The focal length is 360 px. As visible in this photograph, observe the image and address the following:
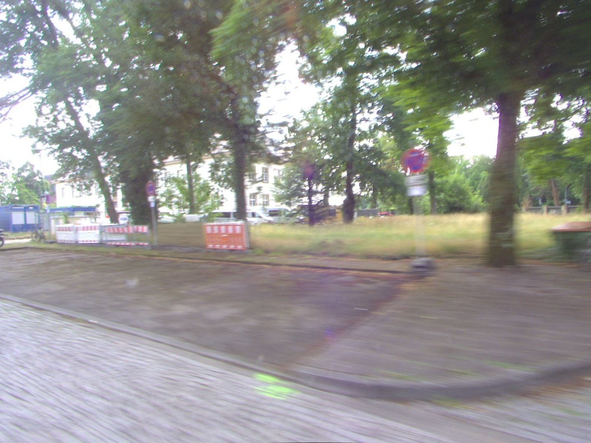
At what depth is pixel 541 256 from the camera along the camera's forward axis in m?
8.98

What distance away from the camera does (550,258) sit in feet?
28.8

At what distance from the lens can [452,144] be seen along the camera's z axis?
1325 cm

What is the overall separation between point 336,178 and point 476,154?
27.4 meters

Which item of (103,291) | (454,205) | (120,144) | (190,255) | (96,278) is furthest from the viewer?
(454,205)

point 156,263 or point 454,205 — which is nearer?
point 156,263

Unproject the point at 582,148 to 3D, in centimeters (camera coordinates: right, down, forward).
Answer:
(1006, -247, 1223)

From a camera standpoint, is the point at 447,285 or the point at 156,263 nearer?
the point at 447,285

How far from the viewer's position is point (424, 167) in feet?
27.5

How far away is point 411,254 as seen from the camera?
1045 cm

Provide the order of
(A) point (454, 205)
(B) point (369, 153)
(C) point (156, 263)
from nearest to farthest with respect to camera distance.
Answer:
(C) point (156, 263) → (B) point (369, 153) → (A) point (454, 205)

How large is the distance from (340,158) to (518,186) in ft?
91.5

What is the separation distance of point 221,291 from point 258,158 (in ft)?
27.1

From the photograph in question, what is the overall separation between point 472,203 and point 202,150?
38499mm

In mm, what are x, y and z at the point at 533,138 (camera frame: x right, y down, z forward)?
(8479, -2820, 12511)

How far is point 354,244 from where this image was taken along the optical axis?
1197 centimetres

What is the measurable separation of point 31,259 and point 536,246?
18.3 m

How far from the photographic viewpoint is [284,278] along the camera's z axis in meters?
8.69

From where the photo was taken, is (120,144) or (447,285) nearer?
(447,285)

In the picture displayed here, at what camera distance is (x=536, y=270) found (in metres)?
7.83

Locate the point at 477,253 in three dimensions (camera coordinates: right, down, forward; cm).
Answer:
(524, 88, 1015)

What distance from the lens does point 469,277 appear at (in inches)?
286

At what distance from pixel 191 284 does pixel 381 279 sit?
4372 mm
